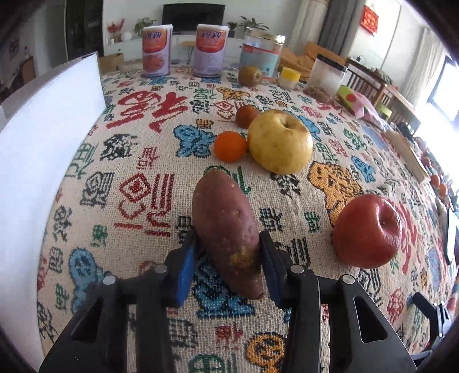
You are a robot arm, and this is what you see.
(1) If I tell a helper to swap the red apple at pixel column 367, row 229 with the yellow apple at pixel column 280, row 142, in which direction would they carry the yellow apple at pixel column 280, row 142 across the image, right or left?
A: right
B: left
Solution: A
(2) If the camera were pointing due south, would the small brown fruit at pixel column 247, row 116 be west or east of the red apple at pixel column 367, row 229?
A: west
B: east
Solution: B
(3) Cropping away the lower part of the picture bit by bit, which of the yellow apple at pixel column 280, row 142 or the reddish-brown sweet potato is the last to remain?
A: the yellow apple
B: the reddish-brown sweet potato
Solution: A
(4) In the OpenGL convention, where the camera looks down the negative z axis, which object has a z value nearer to zero, the red apple at pixel column 367, row 229 or the kiwi?
A: the kiwi
B: the red apple
Solution: B
